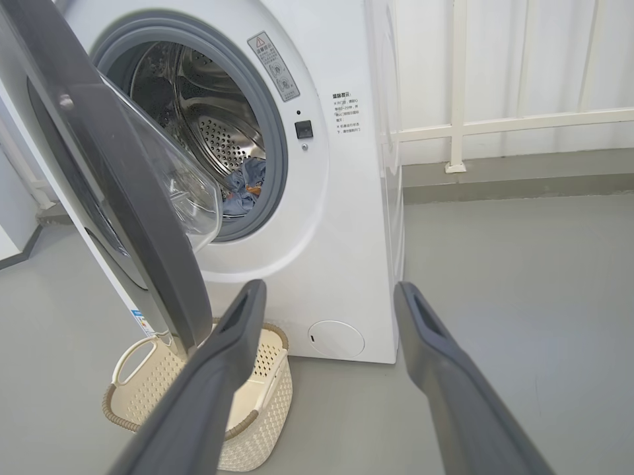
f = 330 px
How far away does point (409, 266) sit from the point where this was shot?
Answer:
Approximately 880 mm
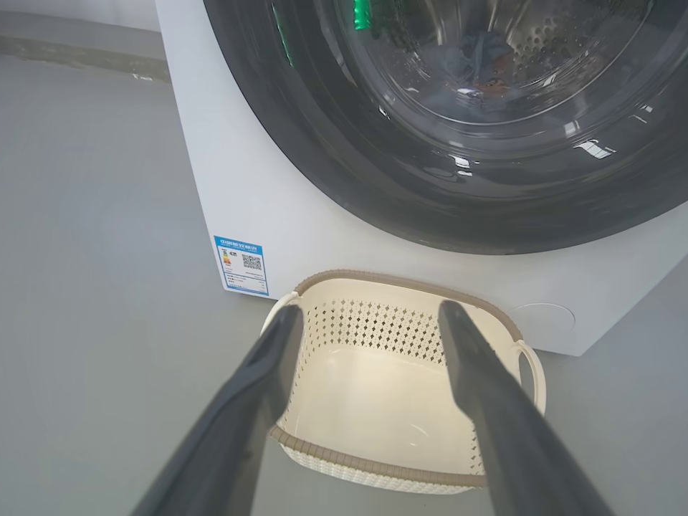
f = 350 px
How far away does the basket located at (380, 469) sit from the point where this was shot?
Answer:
Approximately 288 mm
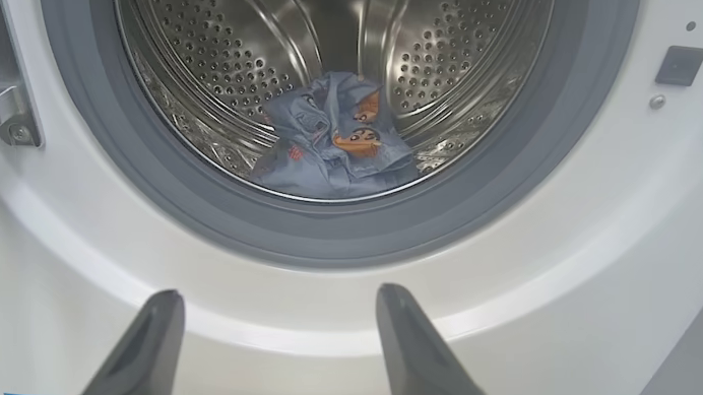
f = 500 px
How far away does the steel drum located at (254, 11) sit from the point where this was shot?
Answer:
Approximately 579 mm
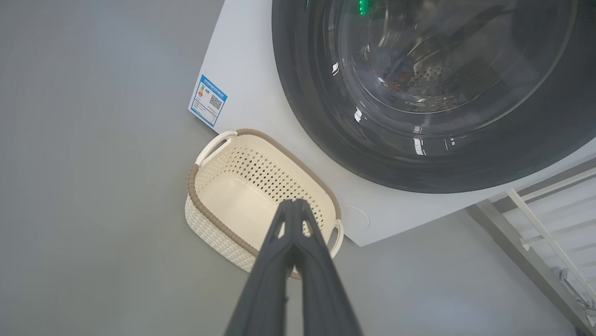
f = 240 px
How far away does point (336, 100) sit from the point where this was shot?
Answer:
Approximately 392 mm
